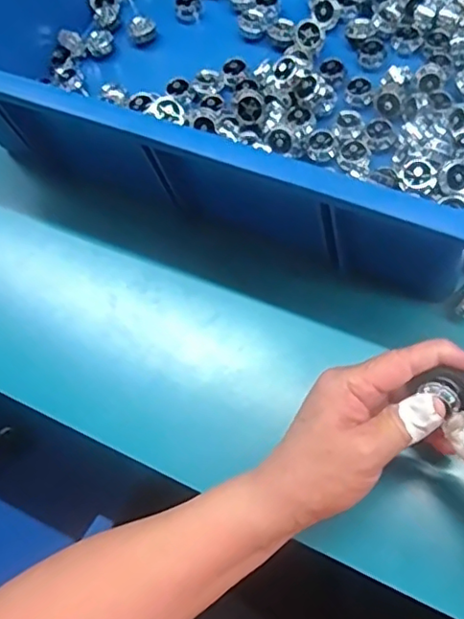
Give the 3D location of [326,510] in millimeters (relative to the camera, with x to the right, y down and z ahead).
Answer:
(51, 109, 314)

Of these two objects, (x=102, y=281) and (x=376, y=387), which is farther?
(x=102, y=281)

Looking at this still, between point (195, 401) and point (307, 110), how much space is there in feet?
0.820

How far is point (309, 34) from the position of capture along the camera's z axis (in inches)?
20.90

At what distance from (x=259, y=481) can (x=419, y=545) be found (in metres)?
0.123

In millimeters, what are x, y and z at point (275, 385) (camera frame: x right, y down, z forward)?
(32, 55, 420)

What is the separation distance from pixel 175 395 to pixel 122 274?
0.117 metres

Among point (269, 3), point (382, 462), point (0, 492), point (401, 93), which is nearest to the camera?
point (382, 462)

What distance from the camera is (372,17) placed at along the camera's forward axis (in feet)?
1.762

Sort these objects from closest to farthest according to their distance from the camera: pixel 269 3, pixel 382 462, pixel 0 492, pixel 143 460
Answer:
pixel 382 462 < pixel 143 460 < pixel 269 3 < pixel 0 492

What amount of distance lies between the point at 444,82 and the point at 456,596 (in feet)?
1.267

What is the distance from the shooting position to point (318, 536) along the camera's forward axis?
0.364m

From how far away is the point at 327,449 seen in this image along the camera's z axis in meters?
0.313

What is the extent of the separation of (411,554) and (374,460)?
0.097 m

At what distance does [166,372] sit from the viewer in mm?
442

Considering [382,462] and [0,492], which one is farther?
[0,492]

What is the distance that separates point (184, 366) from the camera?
0.440 metres

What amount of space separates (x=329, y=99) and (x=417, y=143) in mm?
90

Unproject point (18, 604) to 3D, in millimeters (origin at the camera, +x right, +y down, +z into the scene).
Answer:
(-112, 158, 326)

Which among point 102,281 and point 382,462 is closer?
point 382,462

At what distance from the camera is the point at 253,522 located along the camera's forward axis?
0.321 m

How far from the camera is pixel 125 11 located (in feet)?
2.037

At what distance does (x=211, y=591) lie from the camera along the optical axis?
33.8cm
